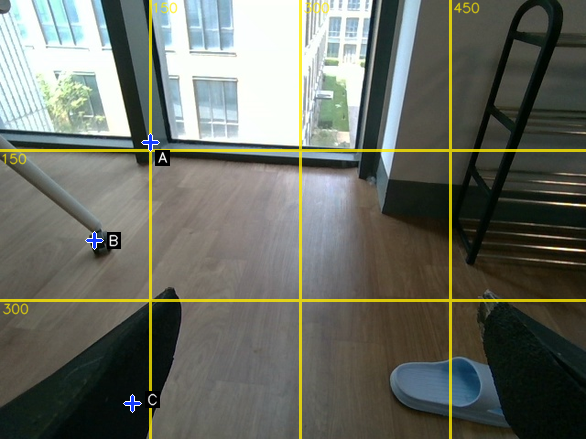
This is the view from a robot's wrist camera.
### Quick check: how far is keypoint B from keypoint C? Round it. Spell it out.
ninety-four centimetres

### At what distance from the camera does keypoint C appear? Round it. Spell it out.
eight centimetres

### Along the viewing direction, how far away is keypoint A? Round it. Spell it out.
one hundred forty-four centimetres

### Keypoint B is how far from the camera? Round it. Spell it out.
ninety centimetres

